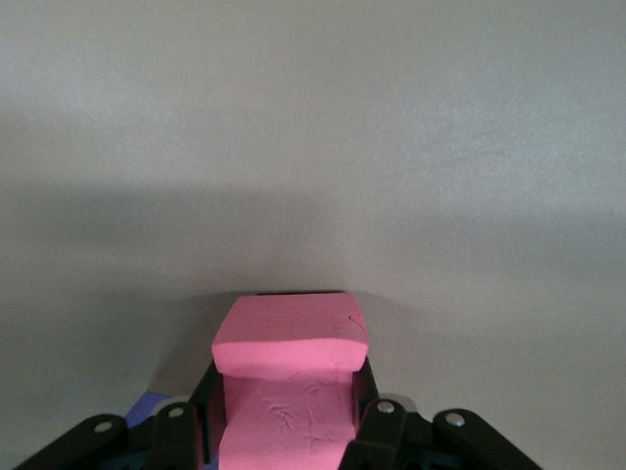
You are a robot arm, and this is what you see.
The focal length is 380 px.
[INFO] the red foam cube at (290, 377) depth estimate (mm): 138
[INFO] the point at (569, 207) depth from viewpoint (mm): 193
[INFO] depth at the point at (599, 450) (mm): 212
